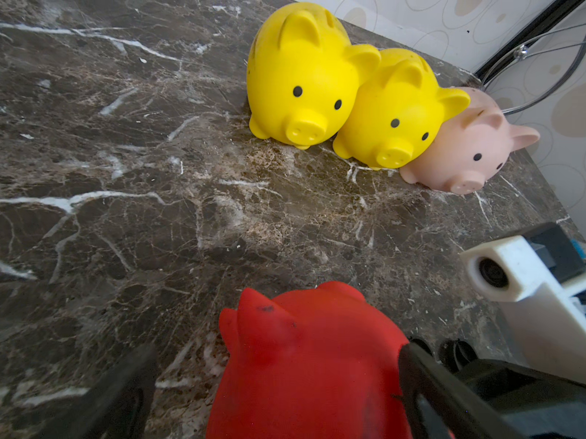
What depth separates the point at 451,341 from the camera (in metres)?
0.254

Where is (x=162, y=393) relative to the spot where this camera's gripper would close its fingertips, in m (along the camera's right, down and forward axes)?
(-0.071, 0.047, 0.046)

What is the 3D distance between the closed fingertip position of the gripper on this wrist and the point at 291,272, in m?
0.115

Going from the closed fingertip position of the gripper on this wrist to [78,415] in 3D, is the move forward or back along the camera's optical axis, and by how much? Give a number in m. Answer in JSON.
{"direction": "back", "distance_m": 0.037}

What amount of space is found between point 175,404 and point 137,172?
154 mm

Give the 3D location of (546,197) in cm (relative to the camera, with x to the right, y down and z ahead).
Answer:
(49.6, -4.1, 51.8)

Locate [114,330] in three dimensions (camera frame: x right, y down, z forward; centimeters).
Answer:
(-10.9, 6.4, 14.2)

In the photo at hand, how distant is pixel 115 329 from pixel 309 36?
225 millimetres

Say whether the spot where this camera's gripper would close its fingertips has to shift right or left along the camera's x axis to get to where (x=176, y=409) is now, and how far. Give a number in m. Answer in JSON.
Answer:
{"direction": "left", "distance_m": 0.063}

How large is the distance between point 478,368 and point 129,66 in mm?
359

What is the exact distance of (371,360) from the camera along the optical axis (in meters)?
0.096

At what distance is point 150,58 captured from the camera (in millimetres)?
236

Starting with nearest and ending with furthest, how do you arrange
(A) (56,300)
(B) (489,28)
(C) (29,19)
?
(A) (56,300) → (C) (29,19) → (B) (489,28)

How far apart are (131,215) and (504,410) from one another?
24.2 cm

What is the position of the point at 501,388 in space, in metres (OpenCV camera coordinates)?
(0.122, 0.093, 0.154)

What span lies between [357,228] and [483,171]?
0.493 feet

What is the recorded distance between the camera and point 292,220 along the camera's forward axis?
232 millimetres

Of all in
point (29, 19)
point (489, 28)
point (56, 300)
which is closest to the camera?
point (56, 300)

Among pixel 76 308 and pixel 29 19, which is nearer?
pixel 76 308

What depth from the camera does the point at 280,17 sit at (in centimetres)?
19.4

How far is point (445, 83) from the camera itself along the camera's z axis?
55.1 cm

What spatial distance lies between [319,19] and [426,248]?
0.809 feet

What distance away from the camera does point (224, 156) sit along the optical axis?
0.748 ft

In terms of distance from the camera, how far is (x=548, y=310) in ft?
0.486

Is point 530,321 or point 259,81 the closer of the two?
point 530,321

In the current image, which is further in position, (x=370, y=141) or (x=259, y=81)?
(x=370, y=141)

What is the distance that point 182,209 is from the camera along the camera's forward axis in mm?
190
